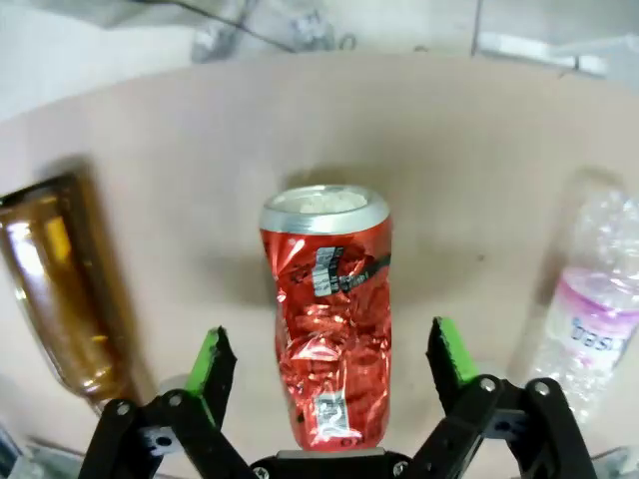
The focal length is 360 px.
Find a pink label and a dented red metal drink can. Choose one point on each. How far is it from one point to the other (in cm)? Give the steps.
Pink label: pixel (583, 310), depth ≈ 13.6 cm
Dented red metal drink can: pixel (326, 310), depth ≈ 13.0 cm
Gap across the image ≈ 12.0 cm
Depth gap = 13.6 - 13.0 = 0.6 cm
Distance = √(gap across the image² + depth gap²) = √(12.0² + 0.6²) = 12.0 cm
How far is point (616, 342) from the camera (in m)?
0.126
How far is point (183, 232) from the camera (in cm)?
17.0
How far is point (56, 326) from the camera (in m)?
0.144
